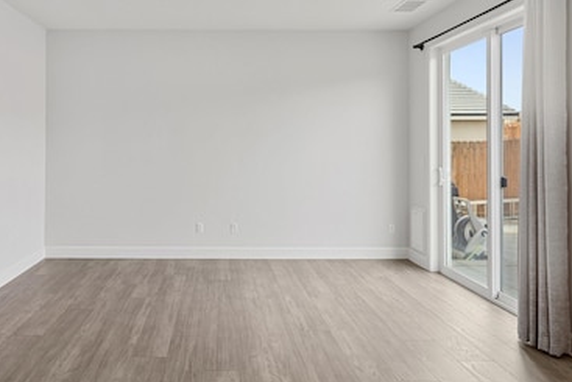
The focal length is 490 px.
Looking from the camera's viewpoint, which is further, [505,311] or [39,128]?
[39,128]

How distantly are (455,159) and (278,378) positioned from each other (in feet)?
10.8

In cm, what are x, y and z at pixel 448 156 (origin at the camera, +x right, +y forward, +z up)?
(168, 551, 38)

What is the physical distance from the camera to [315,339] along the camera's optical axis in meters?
3.61

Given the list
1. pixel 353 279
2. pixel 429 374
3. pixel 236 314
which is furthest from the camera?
pixel 353 279

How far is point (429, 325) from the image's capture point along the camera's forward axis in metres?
4.03

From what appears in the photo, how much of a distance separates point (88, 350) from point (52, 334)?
439 mm

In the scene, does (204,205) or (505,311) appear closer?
(505,311)

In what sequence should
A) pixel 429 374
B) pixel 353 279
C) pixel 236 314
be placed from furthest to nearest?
pixel 353 279 → pixel 236 314 → pixel 429 374

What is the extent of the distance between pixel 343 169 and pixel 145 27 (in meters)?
2.94

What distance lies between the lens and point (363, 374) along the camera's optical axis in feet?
10.2

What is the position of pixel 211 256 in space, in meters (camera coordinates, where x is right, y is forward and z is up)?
(-0.93, 6.04, -0.79)

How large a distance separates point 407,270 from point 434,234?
49 cm

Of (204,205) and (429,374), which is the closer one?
(429,374)

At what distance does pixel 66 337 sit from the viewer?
11.1 feet

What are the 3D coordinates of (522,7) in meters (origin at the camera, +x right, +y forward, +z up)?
(1.76, 3.87, 1.39)

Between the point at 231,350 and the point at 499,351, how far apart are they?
5.77 ft

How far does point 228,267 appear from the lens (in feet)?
18.5

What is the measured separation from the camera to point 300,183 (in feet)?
20.1

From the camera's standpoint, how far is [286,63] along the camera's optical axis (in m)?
5.98

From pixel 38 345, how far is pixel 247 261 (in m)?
3.01

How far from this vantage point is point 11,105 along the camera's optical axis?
4669 mm

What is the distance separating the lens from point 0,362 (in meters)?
2.97
